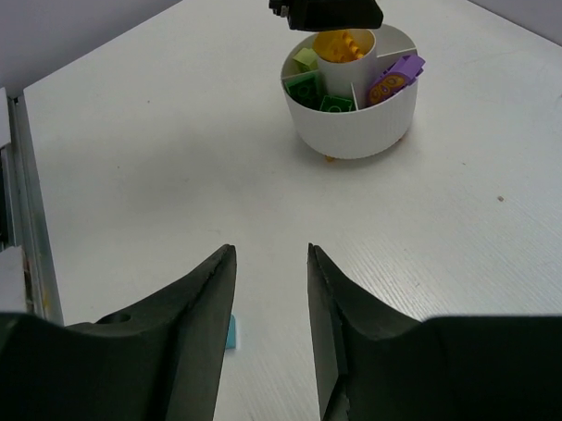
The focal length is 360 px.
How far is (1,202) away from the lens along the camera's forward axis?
555 mm

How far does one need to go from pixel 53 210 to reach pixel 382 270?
1.524 feet

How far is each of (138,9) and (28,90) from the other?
27.6cm

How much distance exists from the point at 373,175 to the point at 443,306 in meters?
0.164

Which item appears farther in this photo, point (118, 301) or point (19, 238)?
point (19, 238)

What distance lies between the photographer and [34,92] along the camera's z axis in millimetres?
708

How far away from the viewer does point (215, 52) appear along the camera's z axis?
2.056 feet

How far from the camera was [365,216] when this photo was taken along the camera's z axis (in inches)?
15.66

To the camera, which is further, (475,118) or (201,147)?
(201,147)

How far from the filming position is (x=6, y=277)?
0.476 meters

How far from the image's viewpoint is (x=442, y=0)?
0.551 meters

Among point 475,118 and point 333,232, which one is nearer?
point 333,232

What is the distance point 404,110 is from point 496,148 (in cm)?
12.1

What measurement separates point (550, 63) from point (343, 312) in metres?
0.524

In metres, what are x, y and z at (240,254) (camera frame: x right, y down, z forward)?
(-0.046, 0.050, 0.411)

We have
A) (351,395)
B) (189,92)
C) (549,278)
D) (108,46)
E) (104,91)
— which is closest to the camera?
(351,395)

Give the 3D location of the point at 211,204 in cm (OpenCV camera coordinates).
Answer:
(-8.7, -0.8, 45.8)

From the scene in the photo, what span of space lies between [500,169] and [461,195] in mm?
53

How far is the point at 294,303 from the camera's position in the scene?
14.44 inches

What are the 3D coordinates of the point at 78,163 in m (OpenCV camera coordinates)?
(-0.316, -0.074, 0.566)

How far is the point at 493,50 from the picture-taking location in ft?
1.558

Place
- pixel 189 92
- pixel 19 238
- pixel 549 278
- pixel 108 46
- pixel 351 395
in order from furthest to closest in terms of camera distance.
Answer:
pixel 108 46, pixel 189 92, pixel 19 238, pixel 549 278, pixel 351 395

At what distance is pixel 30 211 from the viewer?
540 mm
